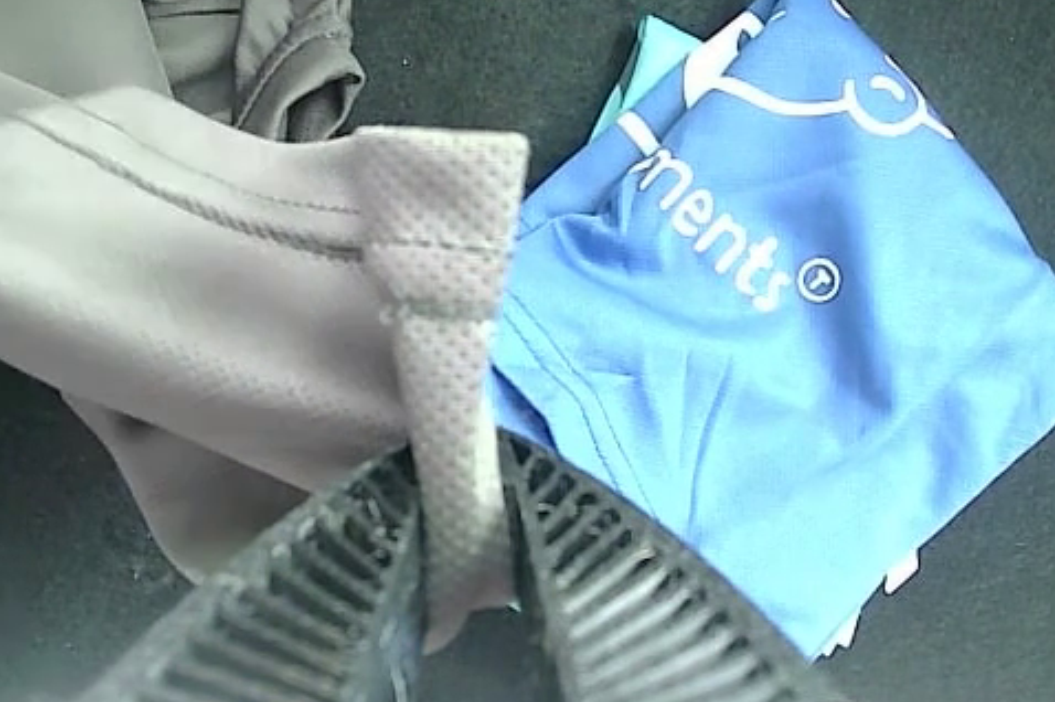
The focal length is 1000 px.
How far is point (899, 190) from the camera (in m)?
0.299
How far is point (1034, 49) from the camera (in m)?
0.364
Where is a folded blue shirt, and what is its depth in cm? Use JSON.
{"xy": [806, 323], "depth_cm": 29.9}
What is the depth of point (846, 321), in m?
0.297
